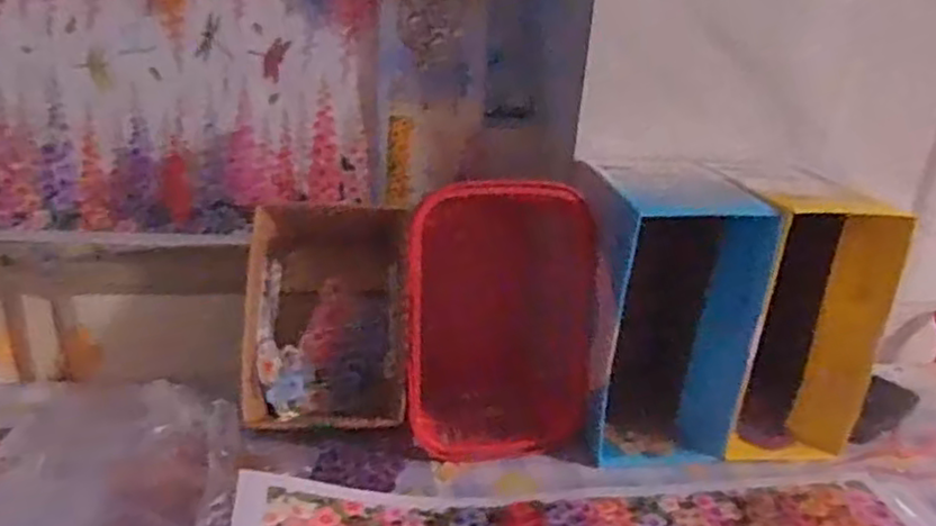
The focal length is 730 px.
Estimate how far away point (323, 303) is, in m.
0.564
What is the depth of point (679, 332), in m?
0.564
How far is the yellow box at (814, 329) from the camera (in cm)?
65.1
